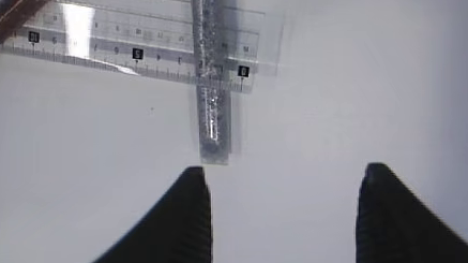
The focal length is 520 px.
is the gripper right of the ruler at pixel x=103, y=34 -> Yes.
